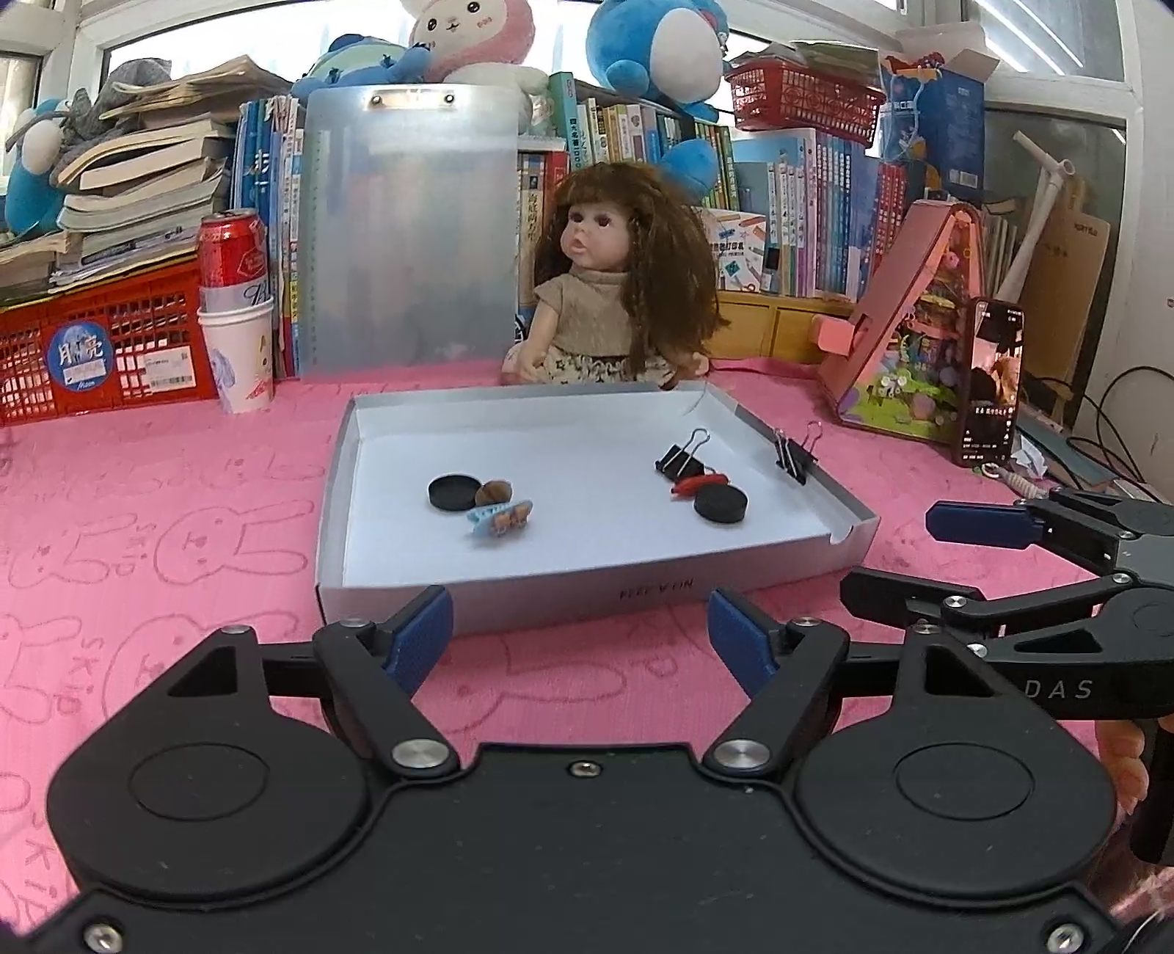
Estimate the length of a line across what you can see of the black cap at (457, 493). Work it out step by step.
True size ~ 3.0 cm
Endpoints: (428, 493), (476, 493)
Size in the image = 476 - 428 = 48 px
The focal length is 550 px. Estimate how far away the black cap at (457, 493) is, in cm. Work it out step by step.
Depth = focal length * true size / size in the image = 550 * 3.0 / 48 = 34.4 cm
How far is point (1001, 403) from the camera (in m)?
0.431
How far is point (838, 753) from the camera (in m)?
0.056
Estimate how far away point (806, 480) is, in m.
0.360
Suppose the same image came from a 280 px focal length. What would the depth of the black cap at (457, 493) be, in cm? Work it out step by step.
Depth = focal length * true size / size in the image = 280 * 3.0 / 48 = 17.5 cm
